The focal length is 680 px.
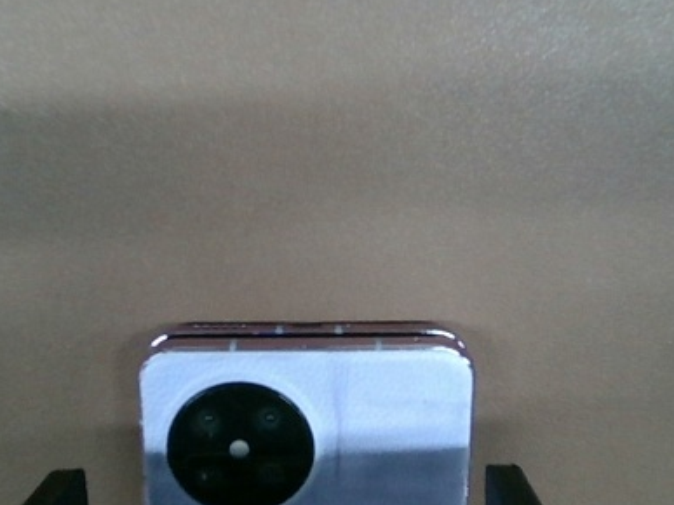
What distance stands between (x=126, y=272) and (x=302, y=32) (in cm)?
6.7

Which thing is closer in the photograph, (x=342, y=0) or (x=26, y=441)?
(x=342, y=0)

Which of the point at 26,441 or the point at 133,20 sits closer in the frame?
the point at 133,20

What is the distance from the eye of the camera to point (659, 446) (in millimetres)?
170

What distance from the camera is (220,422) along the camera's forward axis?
143 mm

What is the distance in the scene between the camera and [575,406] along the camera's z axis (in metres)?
0.17

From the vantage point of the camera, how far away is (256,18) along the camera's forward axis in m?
0.14

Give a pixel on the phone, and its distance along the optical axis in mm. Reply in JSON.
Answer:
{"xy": [307, 493], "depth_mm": 149}

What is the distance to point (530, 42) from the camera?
145 millimetres

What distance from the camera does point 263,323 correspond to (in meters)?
0.16

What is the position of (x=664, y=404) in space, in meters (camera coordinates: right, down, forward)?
(0.081, 0.038, 0.167)

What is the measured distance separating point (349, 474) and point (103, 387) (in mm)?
61

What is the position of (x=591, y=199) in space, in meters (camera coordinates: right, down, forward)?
(0.058, -0.012, 0.154)

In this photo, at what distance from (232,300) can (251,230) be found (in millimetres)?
17

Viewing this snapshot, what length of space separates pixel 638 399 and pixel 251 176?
4.27 inches

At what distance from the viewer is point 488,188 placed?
152 millimetres

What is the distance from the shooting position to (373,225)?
15.3 cm
